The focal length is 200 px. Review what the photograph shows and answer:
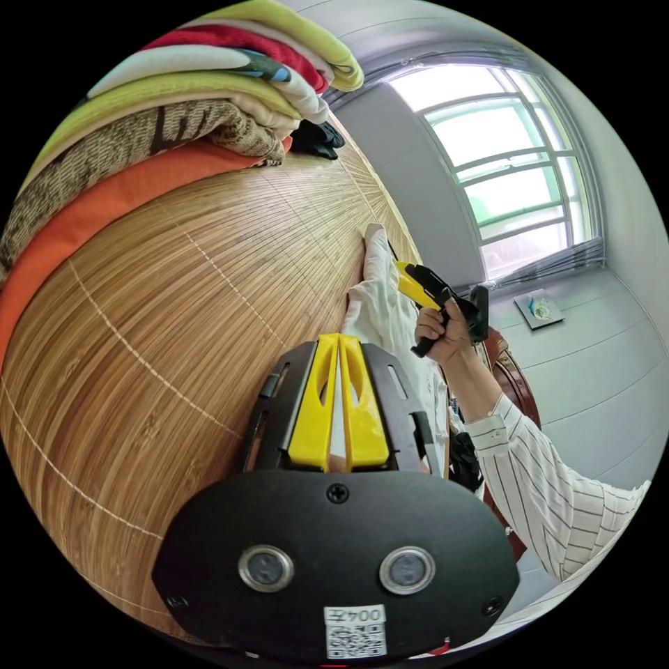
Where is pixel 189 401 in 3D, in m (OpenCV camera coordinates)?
(-0.106, 0.043, 0.114)

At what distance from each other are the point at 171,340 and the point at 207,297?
4.9cm

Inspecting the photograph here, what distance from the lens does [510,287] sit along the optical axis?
8.579 feet

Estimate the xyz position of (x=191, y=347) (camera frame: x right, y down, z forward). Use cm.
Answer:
(-11.0, 0.4, 12.6)

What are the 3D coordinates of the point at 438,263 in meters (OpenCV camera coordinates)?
(1.674, -1.289, 2.847)

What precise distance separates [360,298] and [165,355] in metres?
0.282

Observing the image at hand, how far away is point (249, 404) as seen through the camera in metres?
0.154

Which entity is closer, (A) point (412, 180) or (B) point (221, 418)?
(B) point (221, 418)

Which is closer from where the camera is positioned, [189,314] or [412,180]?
[189,314]

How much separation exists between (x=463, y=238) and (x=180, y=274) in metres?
3.486

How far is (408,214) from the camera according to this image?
243.6 centimetres

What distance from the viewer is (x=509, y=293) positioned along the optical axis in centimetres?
268.3

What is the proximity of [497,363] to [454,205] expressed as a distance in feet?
7.526

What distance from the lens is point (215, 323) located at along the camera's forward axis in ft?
0.481

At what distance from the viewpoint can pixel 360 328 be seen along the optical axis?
1.026 ft

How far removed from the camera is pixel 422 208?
7.564 ft

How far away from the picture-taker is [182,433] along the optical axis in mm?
103

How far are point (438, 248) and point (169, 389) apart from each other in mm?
3440

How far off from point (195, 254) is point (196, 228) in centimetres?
3.2

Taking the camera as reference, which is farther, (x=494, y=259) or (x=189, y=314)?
(x=494, y=259)

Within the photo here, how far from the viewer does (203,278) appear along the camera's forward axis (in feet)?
0.472
